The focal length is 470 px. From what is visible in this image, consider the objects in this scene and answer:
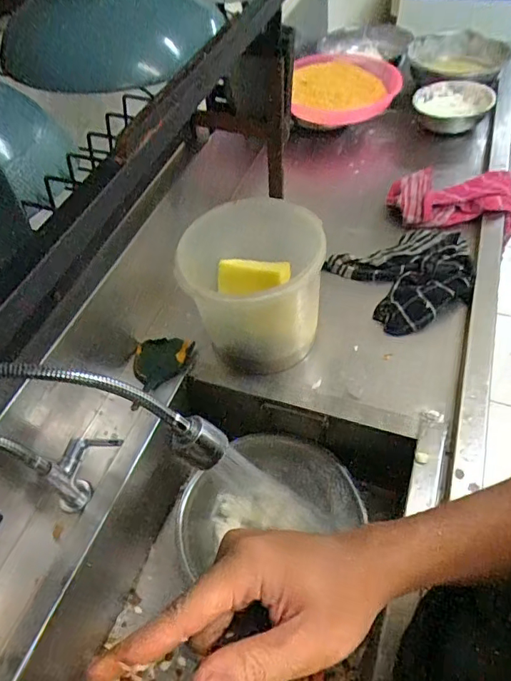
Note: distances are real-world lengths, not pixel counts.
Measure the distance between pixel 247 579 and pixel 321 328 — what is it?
22.59 inches

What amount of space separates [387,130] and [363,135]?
0.074m

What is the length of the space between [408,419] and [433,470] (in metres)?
0.081

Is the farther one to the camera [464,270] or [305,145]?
[305,145]

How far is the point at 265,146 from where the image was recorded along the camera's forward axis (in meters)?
0.919

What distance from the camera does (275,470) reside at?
741 mm

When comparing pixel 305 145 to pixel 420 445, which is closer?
pixel 420 445

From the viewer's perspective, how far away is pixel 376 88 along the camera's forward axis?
1235 mm

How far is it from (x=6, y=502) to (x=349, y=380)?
506 mm

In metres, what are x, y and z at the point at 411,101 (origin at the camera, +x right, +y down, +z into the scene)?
(0.382, -0.587, 1.148)

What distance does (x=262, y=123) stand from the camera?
878 millimetres

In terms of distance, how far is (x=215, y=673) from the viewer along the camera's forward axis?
0.203 metres

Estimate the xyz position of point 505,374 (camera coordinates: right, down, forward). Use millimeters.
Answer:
(849, 115, 1590)

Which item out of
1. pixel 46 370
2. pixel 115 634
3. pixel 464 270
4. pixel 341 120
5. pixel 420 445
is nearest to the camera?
pixel 46 370

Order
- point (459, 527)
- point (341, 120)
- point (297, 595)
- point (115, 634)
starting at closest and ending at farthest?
point (297, 595), point (459, 527), point (115, 634), point (341, 120)

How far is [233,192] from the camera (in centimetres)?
106.7

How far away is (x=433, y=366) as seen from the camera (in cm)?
71.4

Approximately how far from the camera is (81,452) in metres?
0.619

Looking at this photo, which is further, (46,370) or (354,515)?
(354,515)

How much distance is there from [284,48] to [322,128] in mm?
475

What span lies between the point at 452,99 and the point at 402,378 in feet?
2.974

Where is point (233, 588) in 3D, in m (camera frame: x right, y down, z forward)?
(-0.011, 0.126, 0.238)

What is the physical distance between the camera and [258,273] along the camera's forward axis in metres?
0.715
